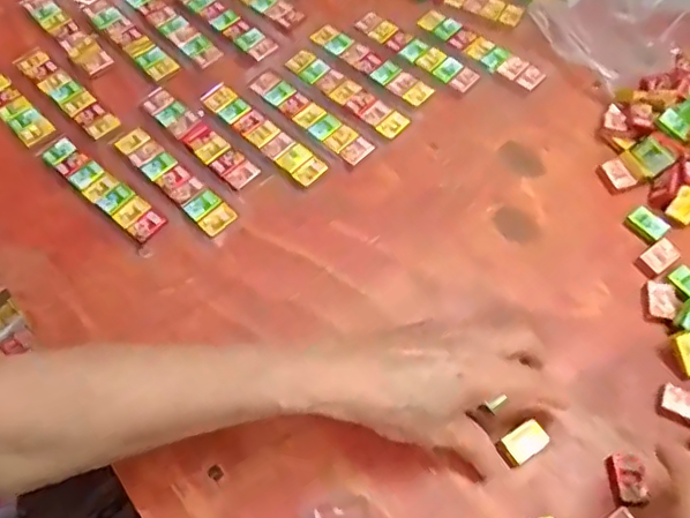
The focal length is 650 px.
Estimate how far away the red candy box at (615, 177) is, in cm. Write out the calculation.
Edge pixels: (605, 161), (628, 190)
True size: about 2.8 cm
Size in pixels = sqrt((628 - 605)^2 + (190 - 161)^2) = 37 px
Depth = focal length * true size / size in pixels = 650 * 2.8 / 37 = 49.2 cm
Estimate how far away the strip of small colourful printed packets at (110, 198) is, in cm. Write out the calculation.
Edge pixels: (49, 145), (155, 233)
True size: about 10.4 cm
Size in pixels = sqrt((155 - 49)^2 + (233 - 145)^2) = 138 px
Depth = focal length * true size / size in pixels = 650 * 10.4 / 138 = 49.0 cm
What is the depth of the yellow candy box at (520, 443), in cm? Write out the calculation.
Edge pixels: (502, 457), (544, 428)
True size: about 3.0 cm
Size in pixels = sqrt((544 - 502)^2 + (457 - 428)^2) = 51 px
Depth = focal length * true size / size in pixels = 650 * 3.0 / 51 = 38.2 cm
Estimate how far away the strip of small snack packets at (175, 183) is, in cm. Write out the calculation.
Edge pixels: (125, 134), (226, 229)
True size: about 10.4 cm
Size in pixels = sqrt((226 - 125)^2 + (229 - 134)^2) = 139 px
Depth = focal length * true size / size in pixels = 650 * 10.4 / 139 = 48.6 cm
